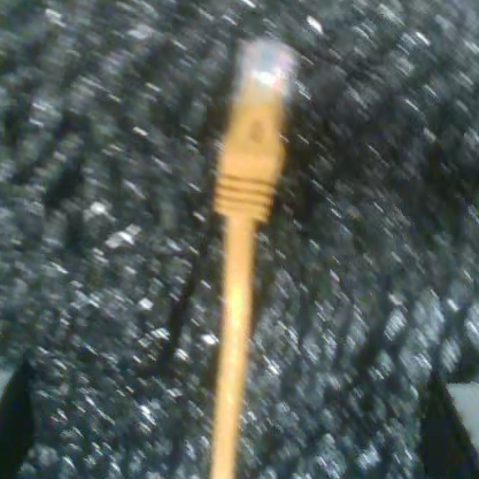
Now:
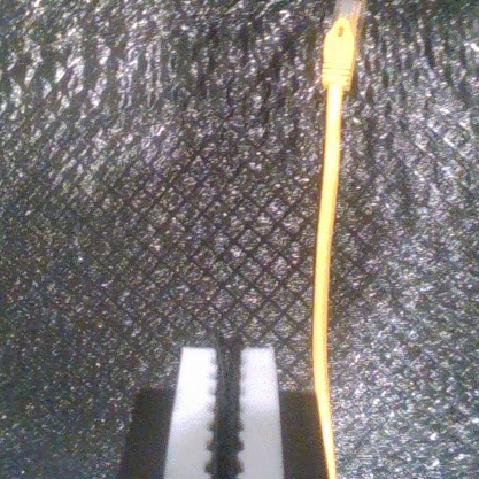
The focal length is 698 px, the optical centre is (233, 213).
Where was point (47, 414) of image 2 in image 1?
out of view
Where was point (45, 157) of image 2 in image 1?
out of view
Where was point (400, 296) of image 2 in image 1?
out of view
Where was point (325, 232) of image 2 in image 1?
out of view
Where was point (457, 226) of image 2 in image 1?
out of view
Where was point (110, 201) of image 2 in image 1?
out of view
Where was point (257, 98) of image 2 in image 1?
out of view
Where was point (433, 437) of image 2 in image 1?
out of view
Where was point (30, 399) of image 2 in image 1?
out of view
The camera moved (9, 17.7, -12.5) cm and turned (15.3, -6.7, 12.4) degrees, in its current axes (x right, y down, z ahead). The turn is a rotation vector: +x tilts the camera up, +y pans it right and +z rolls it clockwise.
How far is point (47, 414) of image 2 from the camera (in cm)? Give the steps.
Match in image 1: out of view, so can't triangulate
Depth ≈ 30.7 cm
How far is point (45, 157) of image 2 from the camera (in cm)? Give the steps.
Match in image 1: out of view, so can't triangulate
Depth ≈ 29.8 cm
